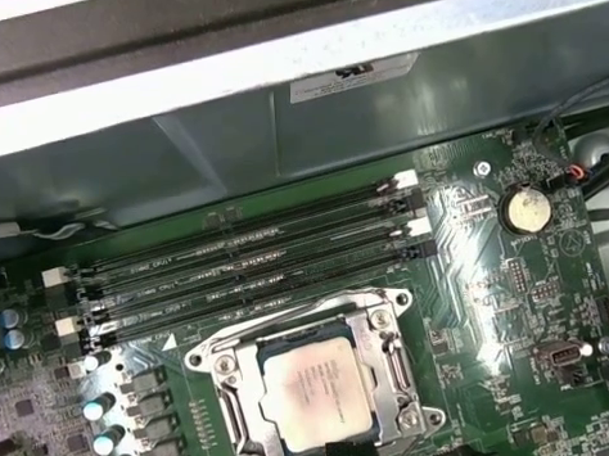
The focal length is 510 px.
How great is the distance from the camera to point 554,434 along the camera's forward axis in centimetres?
22.3

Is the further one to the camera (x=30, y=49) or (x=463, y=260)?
(x=463, y=260)

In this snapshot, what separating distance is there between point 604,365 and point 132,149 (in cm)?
22.2

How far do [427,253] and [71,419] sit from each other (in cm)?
16.7

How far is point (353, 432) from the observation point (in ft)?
0.695

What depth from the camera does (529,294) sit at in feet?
0.749

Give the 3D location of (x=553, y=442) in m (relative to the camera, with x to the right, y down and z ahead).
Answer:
(0.115, 0.099, 0.223)

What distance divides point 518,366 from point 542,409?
2.3 centimetres

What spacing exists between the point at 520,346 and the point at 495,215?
61 mm

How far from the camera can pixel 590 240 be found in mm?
232

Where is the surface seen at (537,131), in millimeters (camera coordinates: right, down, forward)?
(99, -41, 214)

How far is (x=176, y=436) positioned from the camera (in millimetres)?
216

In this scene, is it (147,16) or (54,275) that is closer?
(147,16)

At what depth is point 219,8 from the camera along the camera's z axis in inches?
3.03

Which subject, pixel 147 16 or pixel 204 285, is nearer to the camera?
pixel 147 16

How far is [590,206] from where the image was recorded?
0.248m

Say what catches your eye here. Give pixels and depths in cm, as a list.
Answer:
- small square silvery-grey cpu (319, 392): 21.2 cm
- metal-framed socket (395, 369): 21.7 cm
- green motherboard (518, 308): 22.7 cm

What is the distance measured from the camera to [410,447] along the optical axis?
21.8 centimetres
